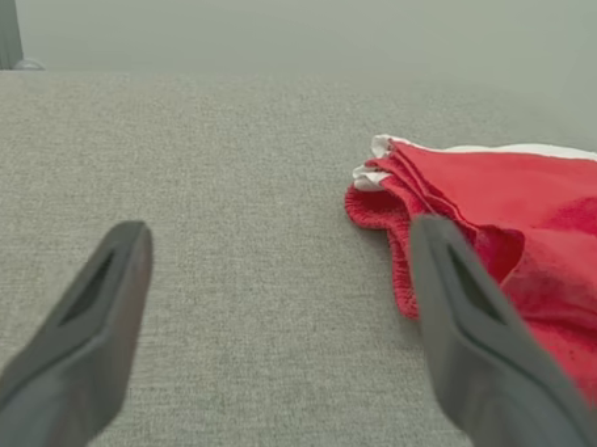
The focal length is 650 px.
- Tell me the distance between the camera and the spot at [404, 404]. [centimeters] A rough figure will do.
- Roughly 25 centimetres.
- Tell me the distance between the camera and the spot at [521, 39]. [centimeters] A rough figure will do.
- Roughly 84 centimetres.
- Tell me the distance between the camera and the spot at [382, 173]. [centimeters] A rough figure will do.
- Roughly 31 centimetres.
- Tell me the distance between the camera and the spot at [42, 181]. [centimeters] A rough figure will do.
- Roughly 33 centimetres.
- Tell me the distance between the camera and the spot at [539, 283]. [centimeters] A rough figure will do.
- Roughly 23 centimetres.
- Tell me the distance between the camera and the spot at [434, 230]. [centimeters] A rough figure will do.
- Roughly 10 centimetres.
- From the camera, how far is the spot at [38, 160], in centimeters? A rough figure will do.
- Roughly 34 centimetres.
